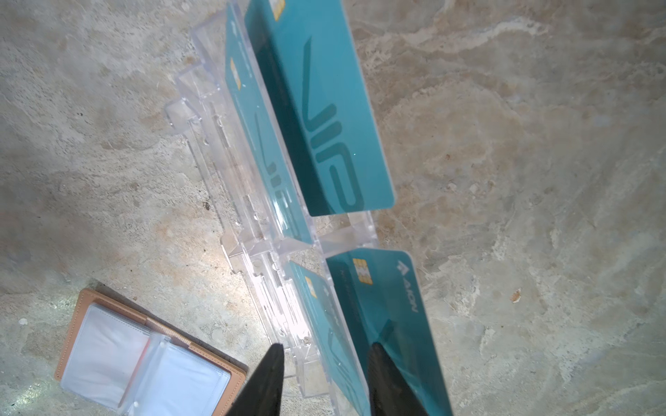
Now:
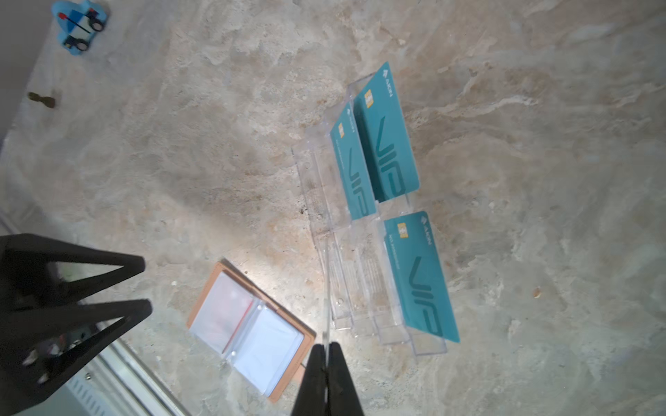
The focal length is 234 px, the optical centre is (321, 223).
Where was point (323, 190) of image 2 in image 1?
[236, 173]
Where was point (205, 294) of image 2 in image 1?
[74, 334]
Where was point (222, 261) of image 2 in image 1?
[91, 287]
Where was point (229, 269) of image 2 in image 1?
[105, 298]
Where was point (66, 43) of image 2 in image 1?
out of view
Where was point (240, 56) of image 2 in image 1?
out of view
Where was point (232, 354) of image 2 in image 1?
[134, 405]
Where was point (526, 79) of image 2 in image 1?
out of view
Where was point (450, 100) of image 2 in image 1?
[424, 23]
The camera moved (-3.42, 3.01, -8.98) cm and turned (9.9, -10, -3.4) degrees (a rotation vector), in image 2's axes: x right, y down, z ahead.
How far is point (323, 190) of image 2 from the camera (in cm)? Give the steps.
Match in image 1: (236, 173)
Lens distortion: small
Corrected for the turn = (236, 173) rotated by (-9.9, 10, 3.4) degrees = (283, 212)
Parallax in x = 283 − 323 = -40 px
Pixels from centre = 283 − 321 = -38 px
Depth = (focal length × move right − pixels from centre × move ahead) ÷ parallax = (234 × (-3.42) − (-38) × (-8.98)) ÷ (-40) = (-800.28 − 341.24) ÷ (-40) = -1141.52 ÷ (-40) = 28.5 cm
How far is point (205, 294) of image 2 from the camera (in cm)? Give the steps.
Match in image 1: (74, 334)
Lens distortion: small, but non-square pixels can throw off triangulation
Depth ≈ 32.2 cm
